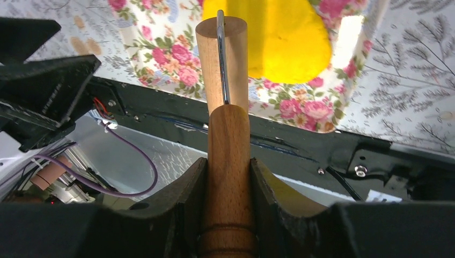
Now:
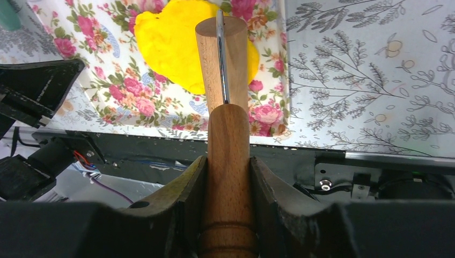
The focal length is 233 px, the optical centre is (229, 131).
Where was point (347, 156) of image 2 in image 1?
[392, 147]
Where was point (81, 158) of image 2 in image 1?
[101, 106]
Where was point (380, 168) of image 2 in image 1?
[424, 164]
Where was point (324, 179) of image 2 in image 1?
[361, 165]
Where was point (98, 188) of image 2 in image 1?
[111, 138]
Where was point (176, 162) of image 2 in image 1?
[204, 125]
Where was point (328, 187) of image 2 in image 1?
[363, 174]
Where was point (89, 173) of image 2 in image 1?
[104, 122]
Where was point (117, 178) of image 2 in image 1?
[135, 131]
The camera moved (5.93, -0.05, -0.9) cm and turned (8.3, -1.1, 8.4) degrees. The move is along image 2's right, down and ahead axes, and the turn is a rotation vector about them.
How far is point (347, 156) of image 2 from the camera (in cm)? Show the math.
Match in image 1: (392, 147)
Lens distortion: small
With the camera's turn undone = (392, 147) rotated by (-8.3, 1.1, -8.4) degrees = (404, 157)
Shift in x = 404 − 347 = 57 px
Pixels from centre = 404 − 229 = 175 px
Depth = (focal length × move right − pixels from centre × move ahead) / shift = (233 × 5.93 − 175 × (-0.9)) / 57 = (1381.69 − (-157.5)) / 57 = 1539.19 / 57 = 27.0 cm
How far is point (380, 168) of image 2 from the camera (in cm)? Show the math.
Match in image 1: (424, 164)
Lens distortion: small
With the camera's turn undone = (424, 164) rotated by (-8.3, 1.1, -8.4) degrees = (442, 169)
Shift in x = 442 − 380 = 62 px
Pixels from centre = 442 − 229 = 213 px
Depth = (focal length × move right − pixels from centre × move ahead) / shift = (233 × 5.93 − 213 × (-0.9)) / 62 = (1381.69 − (-191.7)) / 62 = 1573.39 / 62 = 25.4 cm
